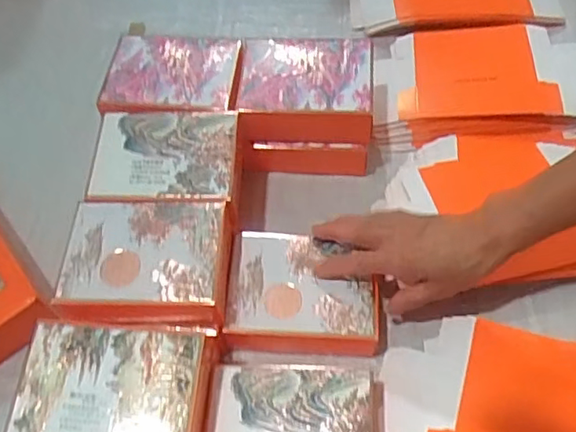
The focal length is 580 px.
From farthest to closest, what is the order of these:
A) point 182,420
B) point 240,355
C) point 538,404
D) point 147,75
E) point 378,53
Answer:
point 378,53 > point 147,75 > point 240,355 > point 538,404 > point 182,420

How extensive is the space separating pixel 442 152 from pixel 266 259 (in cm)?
23.5

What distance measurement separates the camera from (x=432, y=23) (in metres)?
0.71

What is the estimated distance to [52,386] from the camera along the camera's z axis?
0.41 metres

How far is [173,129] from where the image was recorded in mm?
535

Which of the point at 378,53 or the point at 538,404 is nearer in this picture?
the point at 538,404

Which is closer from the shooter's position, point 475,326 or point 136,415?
point 136,415

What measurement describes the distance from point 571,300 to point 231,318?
31.5cm

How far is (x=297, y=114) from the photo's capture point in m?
0.55

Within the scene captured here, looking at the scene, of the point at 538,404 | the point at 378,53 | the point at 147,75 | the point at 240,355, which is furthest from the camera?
the point at 378,53

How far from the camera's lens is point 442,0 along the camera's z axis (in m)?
0.73

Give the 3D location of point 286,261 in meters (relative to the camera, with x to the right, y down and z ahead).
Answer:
(-0.002, 0.041, 0.515)

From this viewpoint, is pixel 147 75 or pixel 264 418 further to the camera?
pixel 147 75

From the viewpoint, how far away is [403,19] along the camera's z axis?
27.83 inches

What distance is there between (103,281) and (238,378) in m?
0.13

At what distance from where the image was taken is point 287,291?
0.50 metres

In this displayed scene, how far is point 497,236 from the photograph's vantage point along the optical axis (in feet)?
1.42

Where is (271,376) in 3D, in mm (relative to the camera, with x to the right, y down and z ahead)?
(-13, 127, 455)

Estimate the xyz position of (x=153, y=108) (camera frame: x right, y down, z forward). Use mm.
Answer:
(-129, -102, 550)

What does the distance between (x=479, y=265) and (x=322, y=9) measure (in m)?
0.47

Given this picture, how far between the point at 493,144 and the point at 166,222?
1.217ft

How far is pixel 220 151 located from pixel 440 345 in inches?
10.27

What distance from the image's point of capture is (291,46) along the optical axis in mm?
597
